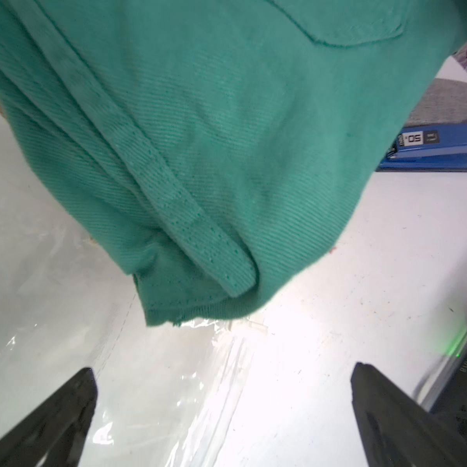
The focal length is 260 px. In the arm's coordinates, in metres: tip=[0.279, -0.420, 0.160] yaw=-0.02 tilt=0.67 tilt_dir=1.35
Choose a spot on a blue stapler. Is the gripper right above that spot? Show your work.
Blue stapler: pixel (437, 144)
Going straight down, the gripper lands at: (204, 320)
Error right in the image ≈ 0.230 m
Error up in the image ≈ 0.159 m
Image right, in the arm's axes = (cos(yaw), sin(yaw)) = (cos(-0.02), sin(-0.02)) = (1.000, -0.020)
Image up, in the arm's axes = (-sin(yaw), cos(yaw)) = (0.020, 1.000)
Move = error right × image right + error up × image up = 0.230 × (1.000, -0.020) + 0.159 × (0.020, 1.000) = (0.233, 0.154) m
New position = tip + move = (0.279, -0.420) + (0.233, 0.154) = (0.512, -0.266) m
Length of the move = √(0.233² + 0.154²) = 0.279 m
Lined up (within 0.02 m)? 0.279 ≥ 0.02, so no
